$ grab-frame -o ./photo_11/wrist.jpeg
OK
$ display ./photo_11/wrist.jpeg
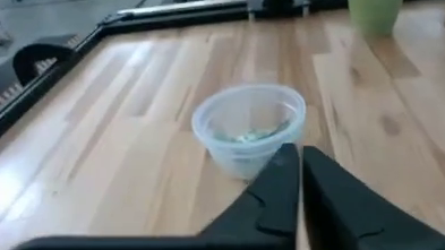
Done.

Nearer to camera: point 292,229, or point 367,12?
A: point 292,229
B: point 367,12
A
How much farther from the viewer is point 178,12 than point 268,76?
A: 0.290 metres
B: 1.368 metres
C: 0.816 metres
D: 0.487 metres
A
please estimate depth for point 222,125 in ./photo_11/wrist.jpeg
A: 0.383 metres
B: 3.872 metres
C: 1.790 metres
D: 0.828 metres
A
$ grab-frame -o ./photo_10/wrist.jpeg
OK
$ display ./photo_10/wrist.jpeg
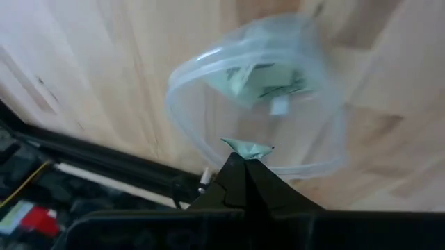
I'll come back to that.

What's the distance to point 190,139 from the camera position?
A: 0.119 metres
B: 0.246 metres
B
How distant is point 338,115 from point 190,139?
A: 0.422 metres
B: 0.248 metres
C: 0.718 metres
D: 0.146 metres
D
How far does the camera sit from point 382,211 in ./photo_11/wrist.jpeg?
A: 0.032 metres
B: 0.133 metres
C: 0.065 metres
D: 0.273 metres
C
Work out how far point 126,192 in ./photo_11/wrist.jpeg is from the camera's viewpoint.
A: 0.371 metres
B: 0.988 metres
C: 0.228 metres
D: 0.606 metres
A
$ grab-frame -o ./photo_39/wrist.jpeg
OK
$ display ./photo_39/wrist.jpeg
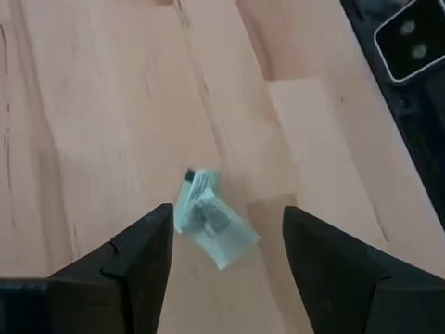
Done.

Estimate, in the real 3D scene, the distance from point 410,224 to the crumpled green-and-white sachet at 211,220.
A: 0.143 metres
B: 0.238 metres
A
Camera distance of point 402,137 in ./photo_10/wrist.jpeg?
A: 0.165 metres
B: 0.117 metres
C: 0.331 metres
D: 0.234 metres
A
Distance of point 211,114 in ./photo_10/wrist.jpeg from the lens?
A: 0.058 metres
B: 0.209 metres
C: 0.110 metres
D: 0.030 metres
B
